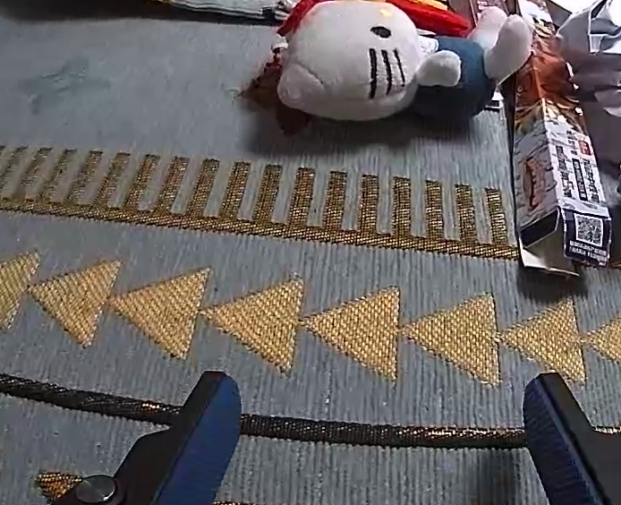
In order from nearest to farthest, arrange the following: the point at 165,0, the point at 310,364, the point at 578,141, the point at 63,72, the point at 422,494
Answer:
1. the point at 422,494
2. the point at 310,364
3. the point at 578,141
4. the point at 63,72
5. the point at 165,0

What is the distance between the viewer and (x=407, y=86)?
17.5 centimetres

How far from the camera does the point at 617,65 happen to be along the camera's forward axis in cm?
17.2

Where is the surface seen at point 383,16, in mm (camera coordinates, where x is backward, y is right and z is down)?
(-174, 23, -80)

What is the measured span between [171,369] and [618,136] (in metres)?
0.17

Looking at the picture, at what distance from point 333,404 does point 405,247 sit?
2.14 inches

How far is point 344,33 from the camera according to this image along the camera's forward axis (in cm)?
16.8

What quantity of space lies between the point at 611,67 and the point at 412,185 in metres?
0.09

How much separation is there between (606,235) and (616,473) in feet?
0.31

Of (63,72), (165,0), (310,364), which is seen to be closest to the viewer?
(310,364)

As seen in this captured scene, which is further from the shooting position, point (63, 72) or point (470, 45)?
point (63, 72)

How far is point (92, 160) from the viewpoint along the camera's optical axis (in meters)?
0.18

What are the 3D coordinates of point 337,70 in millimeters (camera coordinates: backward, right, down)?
(-165, 8, -57)

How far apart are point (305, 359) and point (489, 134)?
0.379ft

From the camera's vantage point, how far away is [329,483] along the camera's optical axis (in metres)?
0.12

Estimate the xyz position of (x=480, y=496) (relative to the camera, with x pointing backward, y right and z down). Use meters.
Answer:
(-0.116, 0.039, 0.058)

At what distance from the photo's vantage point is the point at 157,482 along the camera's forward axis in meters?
0.08

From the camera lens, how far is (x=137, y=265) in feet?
0.50

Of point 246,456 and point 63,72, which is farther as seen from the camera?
point 63,72

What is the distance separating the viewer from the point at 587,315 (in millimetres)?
149

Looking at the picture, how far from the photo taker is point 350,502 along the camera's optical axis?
0.12m

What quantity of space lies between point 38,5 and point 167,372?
0.22 metres
